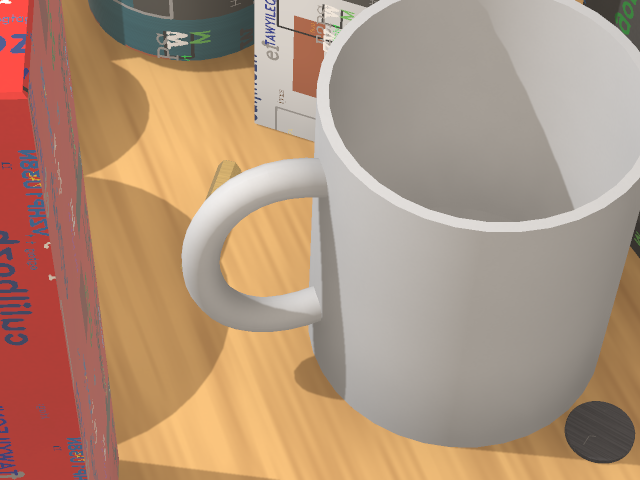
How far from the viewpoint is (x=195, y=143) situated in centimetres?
53.5

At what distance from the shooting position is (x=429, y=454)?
46.7 cm

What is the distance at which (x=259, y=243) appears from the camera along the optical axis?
51.1 centimetres

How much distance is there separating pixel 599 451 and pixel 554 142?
0.287ft

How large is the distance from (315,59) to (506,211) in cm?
7.4

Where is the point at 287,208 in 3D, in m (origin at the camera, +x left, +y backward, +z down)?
(0.010, -0.520, -0.010)

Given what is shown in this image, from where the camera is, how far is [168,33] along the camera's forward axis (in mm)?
540

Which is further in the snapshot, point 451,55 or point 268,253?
point 268,253

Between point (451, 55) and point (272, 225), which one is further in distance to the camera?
point (272, 225)

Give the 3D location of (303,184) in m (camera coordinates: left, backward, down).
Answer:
(0.004, -0.420, -0.014)

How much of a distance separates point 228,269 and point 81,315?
152 millimetres

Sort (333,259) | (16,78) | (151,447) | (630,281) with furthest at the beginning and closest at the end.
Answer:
(630,281) → (151,447) → (333,259) → (16,78)

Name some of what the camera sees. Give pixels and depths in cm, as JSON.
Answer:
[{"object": "mug", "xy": [459, 147], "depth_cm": 49.5}]

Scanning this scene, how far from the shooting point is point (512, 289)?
0.41m

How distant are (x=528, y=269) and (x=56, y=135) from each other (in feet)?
0.46

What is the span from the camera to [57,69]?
316 mm

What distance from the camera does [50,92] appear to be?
302 mm

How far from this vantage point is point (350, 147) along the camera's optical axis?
0.47 metres
